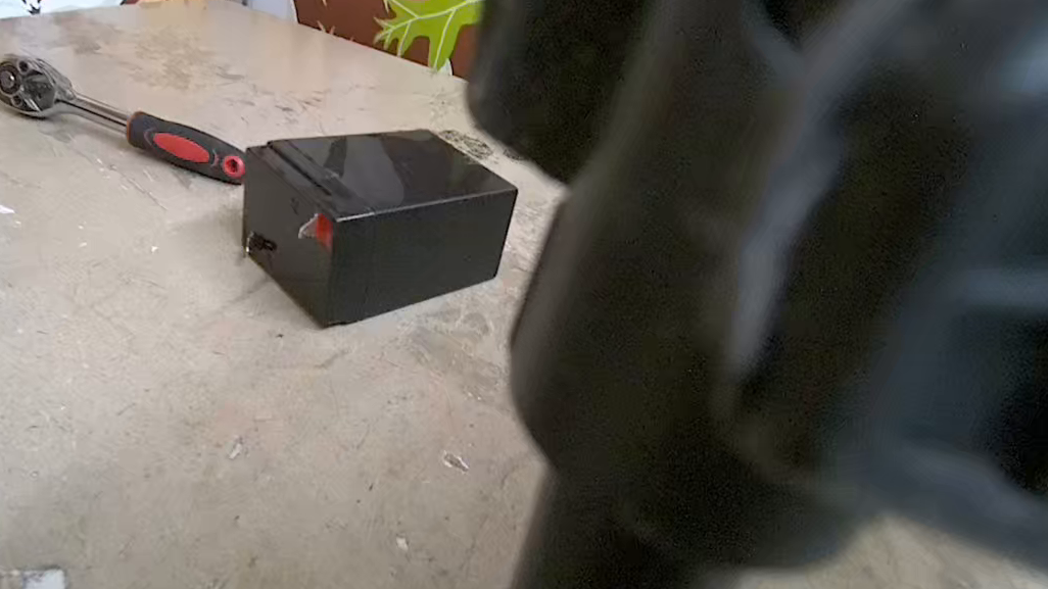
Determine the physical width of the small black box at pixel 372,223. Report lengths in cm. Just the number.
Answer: 7.9
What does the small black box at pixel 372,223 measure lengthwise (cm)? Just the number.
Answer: 11.7
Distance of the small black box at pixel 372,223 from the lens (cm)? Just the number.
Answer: 26.0
